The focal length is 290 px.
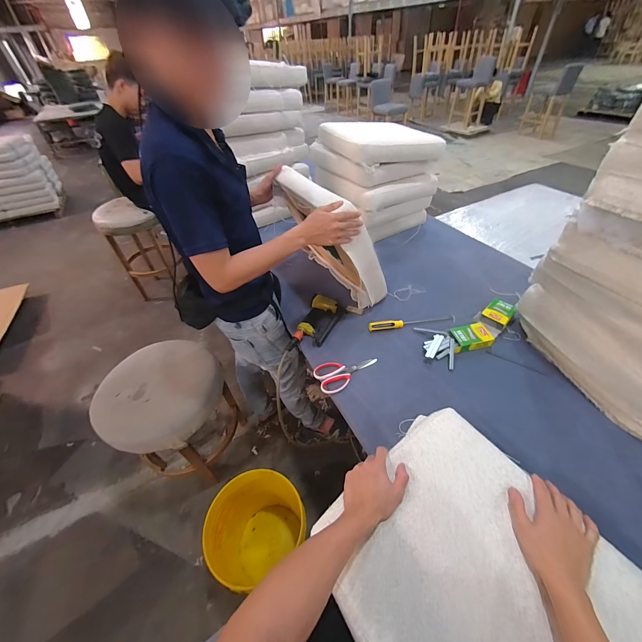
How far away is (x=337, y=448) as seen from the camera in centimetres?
140.4

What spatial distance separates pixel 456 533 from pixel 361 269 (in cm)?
67.9

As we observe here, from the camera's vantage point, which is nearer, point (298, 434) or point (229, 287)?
point (229, 287)

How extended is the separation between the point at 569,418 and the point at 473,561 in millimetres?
463

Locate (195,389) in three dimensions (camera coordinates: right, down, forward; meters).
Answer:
(-0.464, 0.252, 1.069)

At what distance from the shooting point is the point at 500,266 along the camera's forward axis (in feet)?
4.059

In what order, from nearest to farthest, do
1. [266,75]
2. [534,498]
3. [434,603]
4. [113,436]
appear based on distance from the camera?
[434,603] < [534,498] < [113,436] < [266,75]

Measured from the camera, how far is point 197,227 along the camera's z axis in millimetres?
630

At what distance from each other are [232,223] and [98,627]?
1563mm

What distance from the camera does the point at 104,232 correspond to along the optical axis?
215.9cm

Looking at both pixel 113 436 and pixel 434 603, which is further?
pixel 113 436

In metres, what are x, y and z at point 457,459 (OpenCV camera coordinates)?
(0.279, 0.281, 0.589)

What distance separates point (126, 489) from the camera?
1.427 meters

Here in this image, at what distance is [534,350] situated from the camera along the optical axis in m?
0.897

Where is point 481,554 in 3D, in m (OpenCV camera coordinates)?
(0.269, 0.391, 0.485)

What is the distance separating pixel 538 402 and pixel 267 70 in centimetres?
165.6

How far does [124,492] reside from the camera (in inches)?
55.84

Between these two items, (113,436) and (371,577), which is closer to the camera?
(371,577)

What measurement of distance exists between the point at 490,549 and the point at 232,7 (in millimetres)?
1033

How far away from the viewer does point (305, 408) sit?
4.503 feet

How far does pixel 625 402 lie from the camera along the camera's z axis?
0.715 meters

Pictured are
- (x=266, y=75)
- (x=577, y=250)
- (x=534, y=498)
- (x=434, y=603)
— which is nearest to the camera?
(x=434, y=603)

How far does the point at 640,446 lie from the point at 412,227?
1.209 meters
